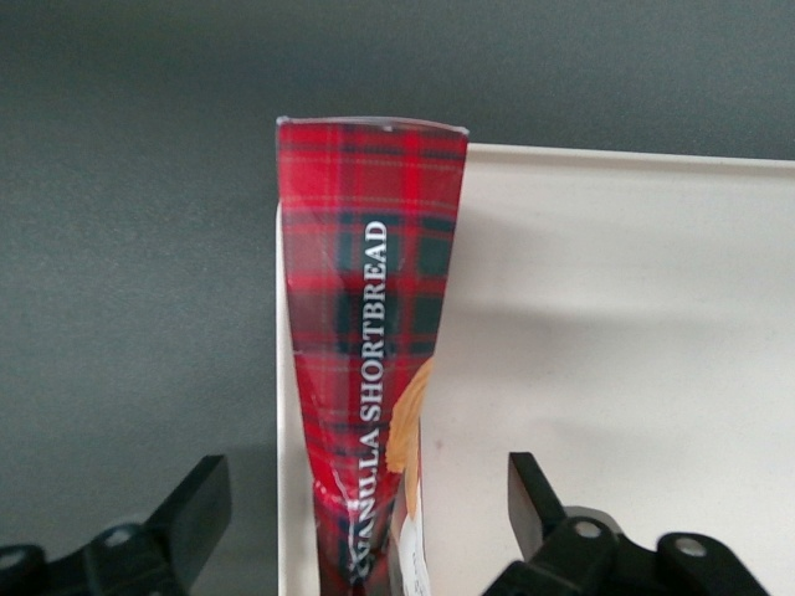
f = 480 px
(1) Which of the two, the red cookie box seen at (367, 311) or the tray seen at (621, 374), is closer to the fingers of the gripper?
Solution: red cookie box
